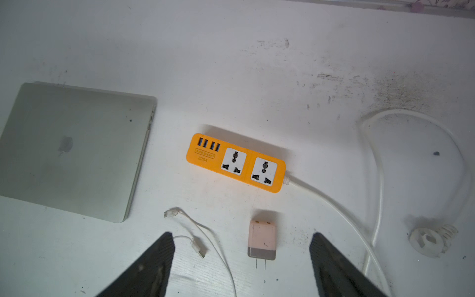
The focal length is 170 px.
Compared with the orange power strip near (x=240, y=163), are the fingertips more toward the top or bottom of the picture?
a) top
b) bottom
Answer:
b
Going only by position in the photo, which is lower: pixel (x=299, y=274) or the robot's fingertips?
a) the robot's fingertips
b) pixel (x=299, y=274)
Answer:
b
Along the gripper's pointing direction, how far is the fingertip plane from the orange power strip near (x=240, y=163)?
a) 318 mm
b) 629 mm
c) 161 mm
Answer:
c
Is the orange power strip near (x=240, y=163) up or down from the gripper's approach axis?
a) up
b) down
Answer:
b
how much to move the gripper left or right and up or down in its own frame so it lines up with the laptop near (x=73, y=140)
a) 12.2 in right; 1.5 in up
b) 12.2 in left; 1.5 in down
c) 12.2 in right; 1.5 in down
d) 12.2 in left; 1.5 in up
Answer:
b
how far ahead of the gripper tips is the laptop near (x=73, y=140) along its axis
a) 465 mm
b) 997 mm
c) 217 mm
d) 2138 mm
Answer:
c
